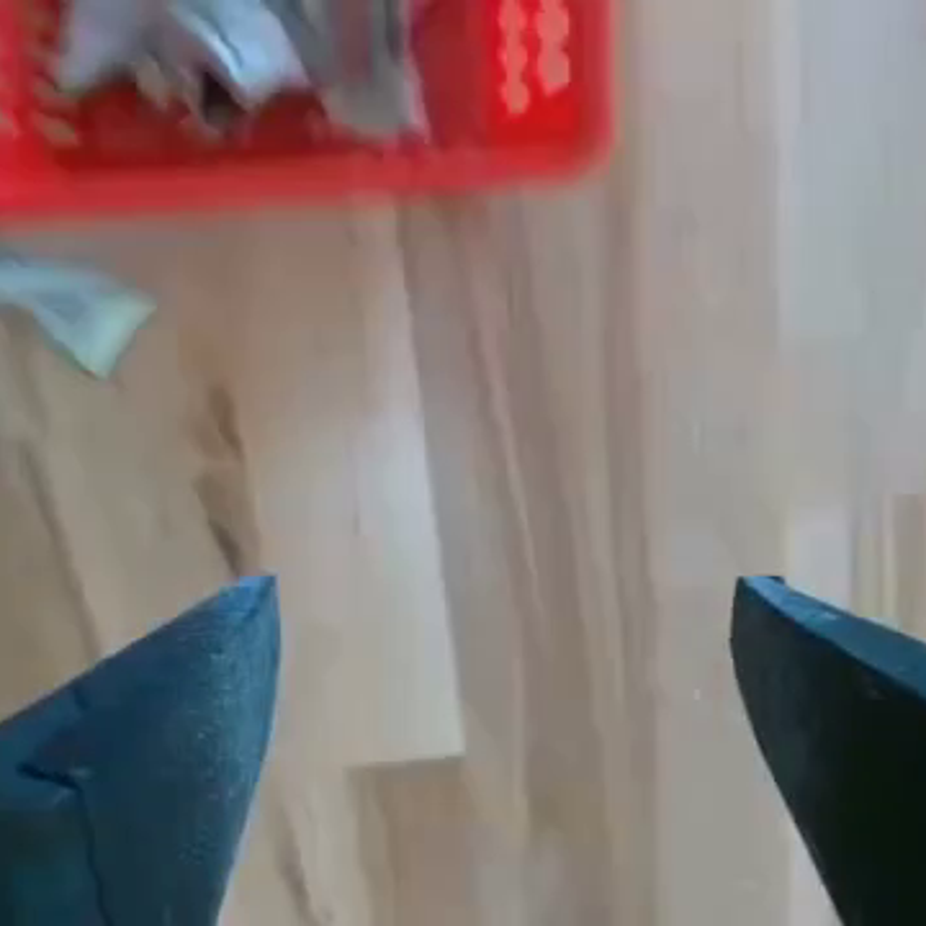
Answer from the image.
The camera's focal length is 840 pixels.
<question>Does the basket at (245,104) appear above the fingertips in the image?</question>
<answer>Yes.</answer>
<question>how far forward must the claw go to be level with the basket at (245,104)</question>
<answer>~3.7 inches.</answer>
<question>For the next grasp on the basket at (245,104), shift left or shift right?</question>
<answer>Left.</answer>
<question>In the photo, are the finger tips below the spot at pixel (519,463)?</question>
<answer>Yes.</answer>
